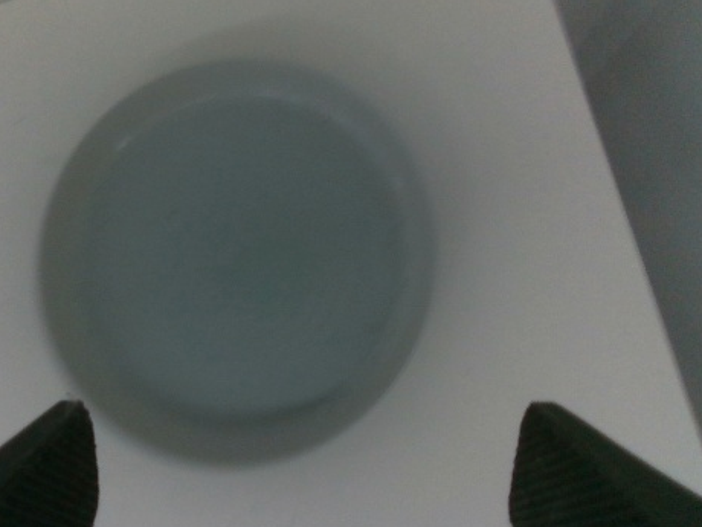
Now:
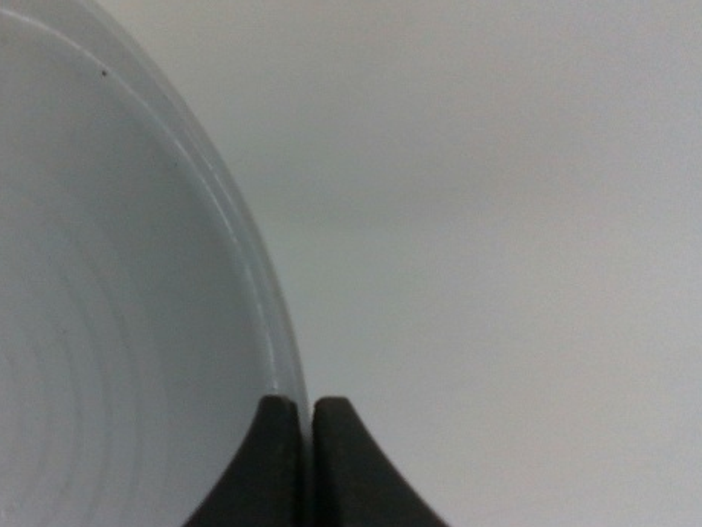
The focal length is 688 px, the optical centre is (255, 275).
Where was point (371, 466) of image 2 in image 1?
on the gripper
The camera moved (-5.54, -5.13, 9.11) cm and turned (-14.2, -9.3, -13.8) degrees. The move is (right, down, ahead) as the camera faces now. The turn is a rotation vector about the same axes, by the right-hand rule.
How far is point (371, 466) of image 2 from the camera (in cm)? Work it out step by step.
Match in image 1: it moves with the camera, so can't triangulate
Depth ~ 9.2 cm
